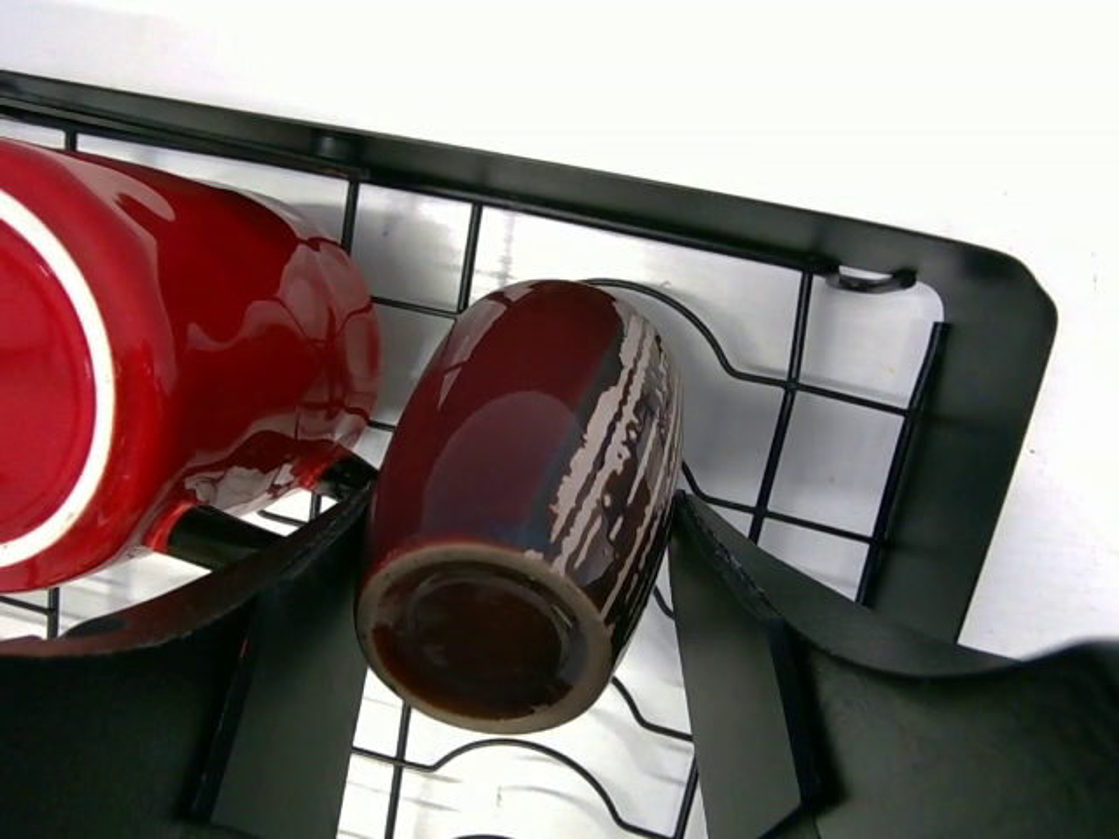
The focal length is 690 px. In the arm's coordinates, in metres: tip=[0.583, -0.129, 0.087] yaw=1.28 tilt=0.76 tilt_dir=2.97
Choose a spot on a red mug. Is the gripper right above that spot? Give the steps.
Red mug: at (527, 485)
Where the gripper would land: (529, 505)
Offset right in the image ≈ 0.005 m
Offset up in the image ≈ 0.013 m
Image right, in the arm's axes = (cos(yaw), sin(yaw)) = (cos(1.28), sin(1.28)) = (0.287, 0.958)
Image up, in the arm's axes = (-sin(yaw), cos(yaw)) = (-0.958, 0.287)
Move = offset right × image right + offset up × image up = 0.005 × (0.287, 0.958) + 0.013 × (-0.958, 0.287) = (-0.011, 0.009) m
Goal = tip + move = (0.583, -0.129) + (-0.011, 0.009) = (0.572, -0.120) m
Distance to move = √((-0.011)² + 0.009²) = 0.014 m
Lined up (within 0.02 m)? 0.014 < 0.02, so yes
